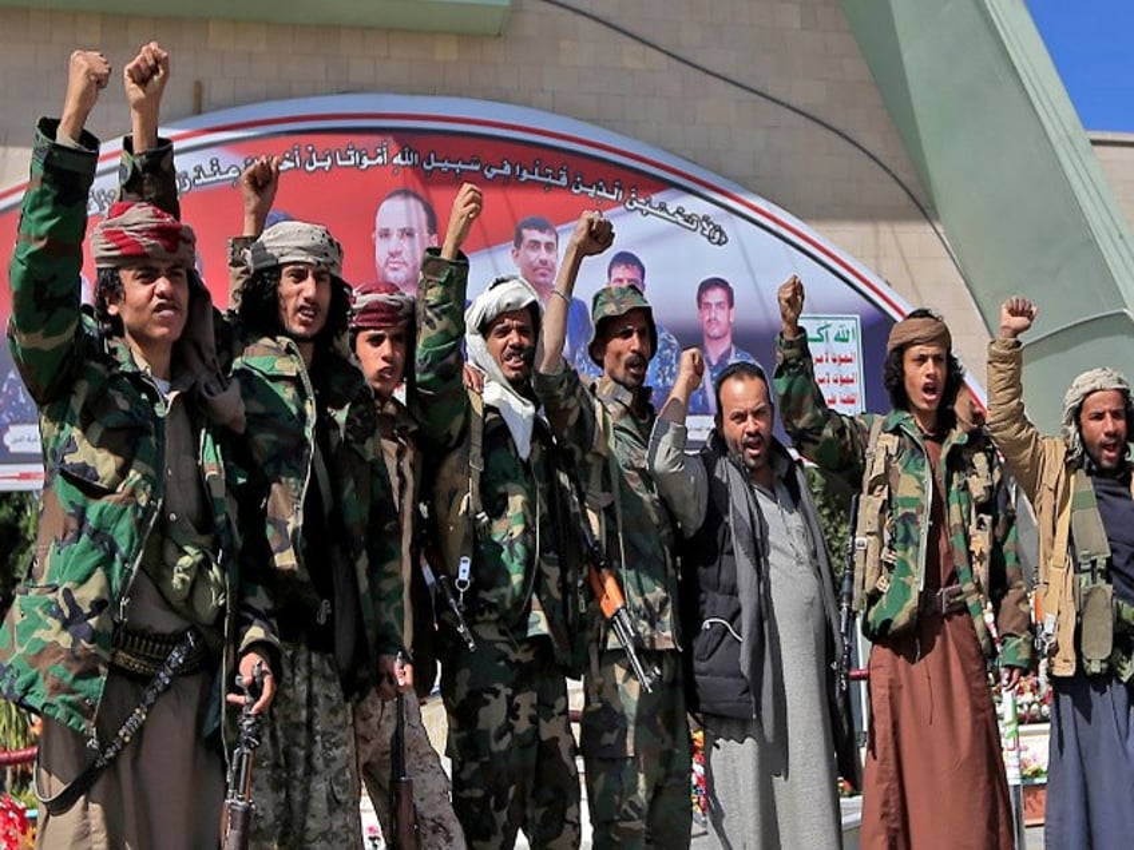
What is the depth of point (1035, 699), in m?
6.824
